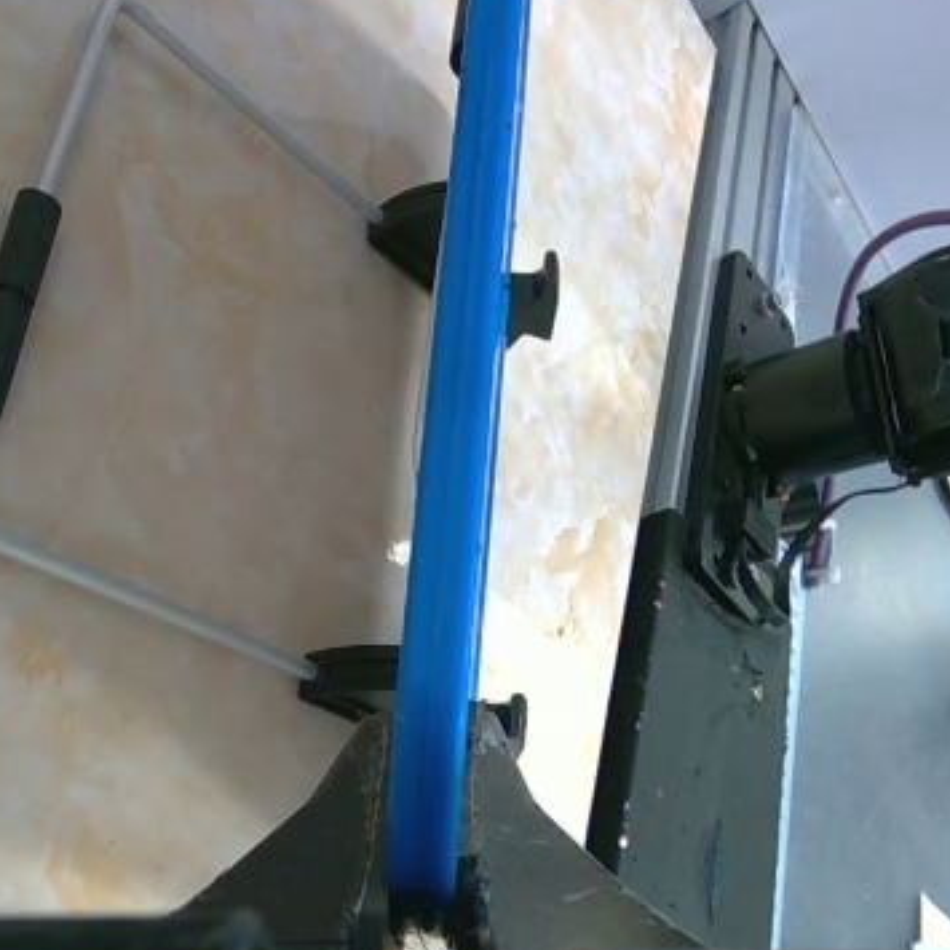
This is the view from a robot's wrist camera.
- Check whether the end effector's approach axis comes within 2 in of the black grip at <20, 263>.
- no
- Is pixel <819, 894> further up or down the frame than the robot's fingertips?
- down
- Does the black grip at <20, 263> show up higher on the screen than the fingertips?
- yes
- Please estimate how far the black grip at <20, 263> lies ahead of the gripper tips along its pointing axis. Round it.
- 11 cm
